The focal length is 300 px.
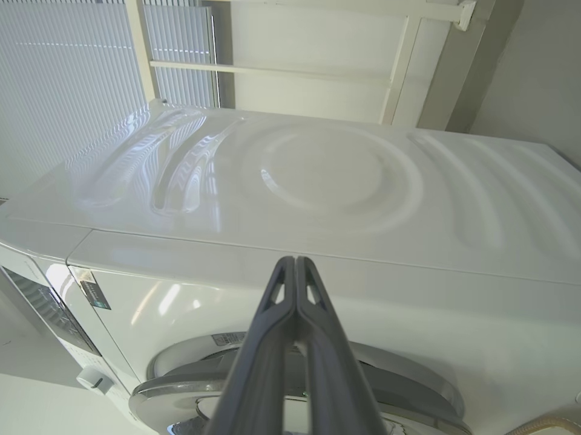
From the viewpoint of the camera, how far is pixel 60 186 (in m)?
0.355

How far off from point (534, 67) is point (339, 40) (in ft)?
1.641

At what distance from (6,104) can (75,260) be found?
1445 millimetres

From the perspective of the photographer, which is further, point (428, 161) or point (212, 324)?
point (428, 161)

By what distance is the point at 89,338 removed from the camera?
366 mm

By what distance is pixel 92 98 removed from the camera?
1.127 m

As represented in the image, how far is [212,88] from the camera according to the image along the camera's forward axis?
40.27 inches

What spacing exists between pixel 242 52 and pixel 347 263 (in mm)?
893

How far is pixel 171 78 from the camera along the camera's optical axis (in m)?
1.015

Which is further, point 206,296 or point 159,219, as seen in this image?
point 159,219

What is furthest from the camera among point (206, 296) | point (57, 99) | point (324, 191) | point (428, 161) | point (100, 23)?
point (57, 99)

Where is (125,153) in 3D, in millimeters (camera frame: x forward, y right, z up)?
(420, -235, 91)

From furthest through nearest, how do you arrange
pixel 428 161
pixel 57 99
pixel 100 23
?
pixel 57 99, pixel 100 23, pixel 428 161

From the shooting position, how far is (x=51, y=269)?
0.282 metres

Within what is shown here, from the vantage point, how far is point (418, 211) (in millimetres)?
358

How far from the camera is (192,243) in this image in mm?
299

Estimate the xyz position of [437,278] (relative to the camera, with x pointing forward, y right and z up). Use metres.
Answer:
(0.281, 0.139, -0.058)

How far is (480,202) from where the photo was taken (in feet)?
1.249

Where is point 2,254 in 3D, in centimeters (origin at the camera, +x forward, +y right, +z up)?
(28.7, -29.1, -3.8)

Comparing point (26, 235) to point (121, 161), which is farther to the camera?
point (121, 161)

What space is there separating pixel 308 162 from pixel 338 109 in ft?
2.259

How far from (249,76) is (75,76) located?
67.8cm

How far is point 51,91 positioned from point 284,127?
45.93 inches
